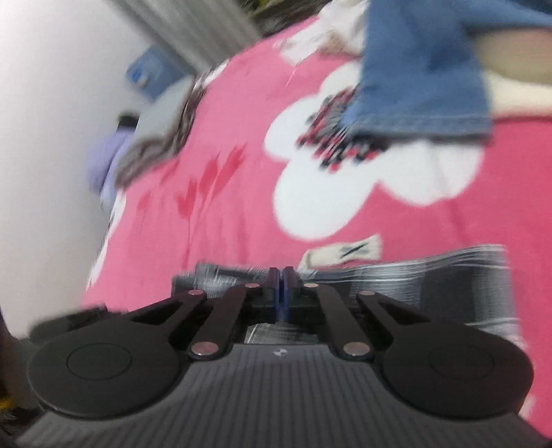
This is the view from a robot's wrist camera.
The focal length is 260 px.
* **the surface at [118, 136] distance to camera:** 83.3 centimetres
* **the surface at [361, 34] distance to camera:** 22.0 centimetres
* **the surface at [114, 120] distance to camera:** 120.6 centimetres
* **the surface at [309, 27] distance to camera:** 37.7 centimetres
